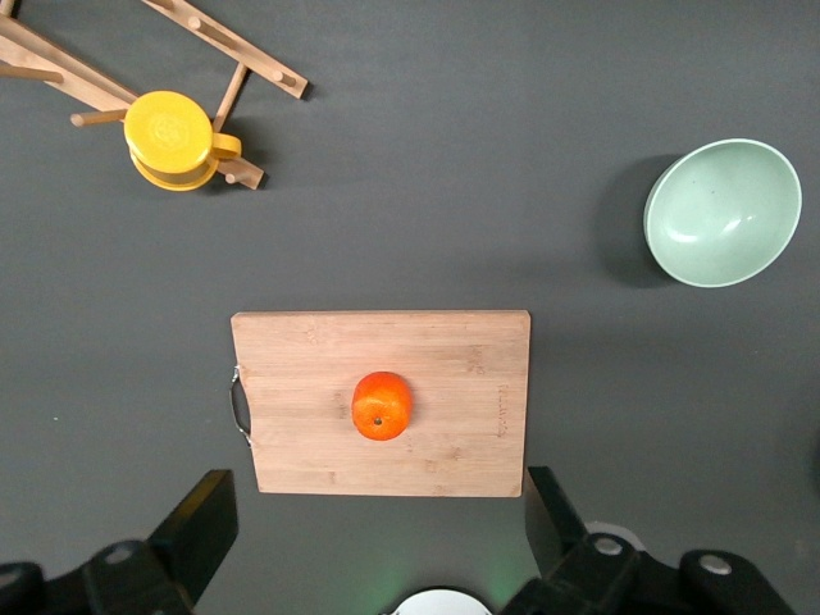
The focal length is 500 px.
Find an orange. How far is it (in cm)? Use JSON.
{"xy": [382, 397], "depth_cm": 51.9}
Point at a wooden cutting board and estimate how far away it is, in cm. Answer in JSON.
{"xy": [463, 361], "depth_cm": 55.3}
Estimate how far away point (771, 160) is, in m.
0.435
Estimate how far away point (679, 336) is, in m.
0.542
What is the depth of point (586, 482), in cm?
60.8
